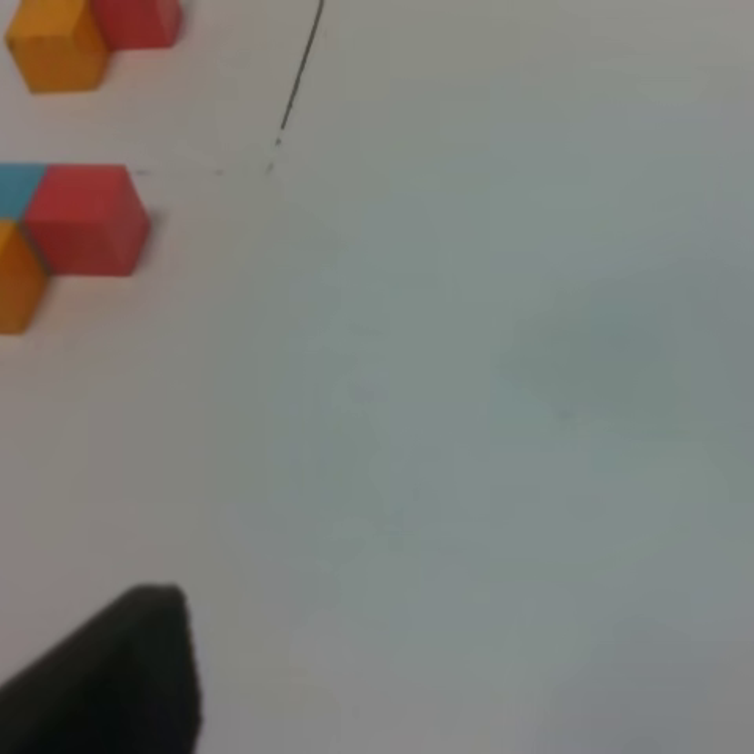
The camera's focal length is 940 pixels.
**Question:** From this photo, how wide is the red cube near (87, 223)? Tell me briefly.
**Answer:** Something like 56 millimeters.

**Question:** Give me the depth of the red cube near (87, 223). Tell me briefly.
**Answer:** About 421 millimeters from the camera.

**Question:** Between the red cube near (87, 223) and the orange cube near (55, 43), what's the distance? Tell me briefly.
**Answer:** Roughly 144 millimeters in a straight line.

